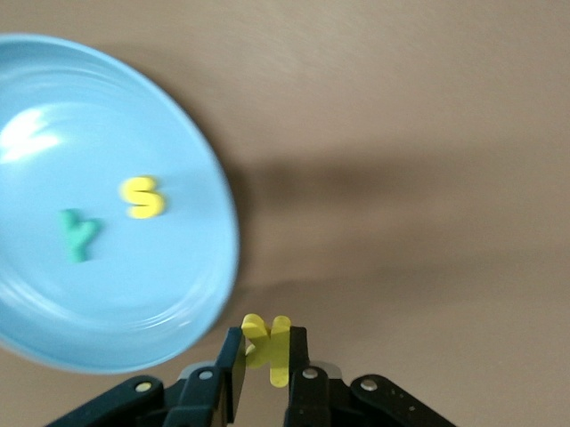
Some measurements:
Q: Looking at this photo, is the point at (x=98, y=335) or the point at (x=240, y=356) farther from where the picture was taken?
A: The point at (x=98, y=335)
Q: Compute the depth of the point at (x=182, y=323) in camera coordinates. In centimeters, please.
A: 22 centimeters
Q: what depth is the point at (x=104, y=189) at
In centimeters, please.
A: 21 centimeters
